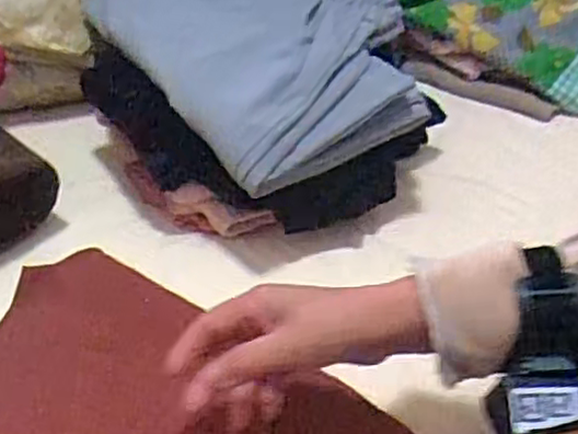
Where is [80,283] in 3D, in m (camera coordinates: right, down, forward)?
(-0.160, 0.051, 0.556)

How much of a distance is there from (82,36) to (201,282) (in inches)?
10.88

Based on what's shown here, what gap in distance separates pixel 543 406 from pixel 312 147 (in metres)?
0.255

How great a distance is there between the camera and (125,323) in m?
0.543

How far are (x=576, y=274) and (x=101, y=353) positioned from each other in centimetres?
31.8

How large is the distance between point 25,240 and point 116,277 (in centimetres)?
9.8

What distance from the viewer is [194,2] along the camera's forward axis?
67.0cm

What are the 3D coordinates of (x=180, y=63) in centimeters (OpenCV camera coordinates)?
(-8.9, -12.4, 60.7)

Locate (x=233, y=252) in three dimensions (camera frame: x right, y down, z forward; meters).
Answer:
(-0.048, 0.031, 0.633)

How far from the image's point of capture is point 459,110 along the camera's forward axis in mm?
779

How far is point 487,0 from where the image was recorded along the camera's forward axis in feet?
2.712

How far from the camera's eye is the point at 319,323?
41.8 centimetres

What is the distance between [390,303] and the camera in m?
0.421

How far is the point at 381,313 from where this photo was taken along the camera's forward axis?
42.1 cm

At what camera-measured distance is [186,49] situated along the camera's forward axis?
619 mm

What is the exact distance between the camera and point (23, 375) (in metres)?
0.500
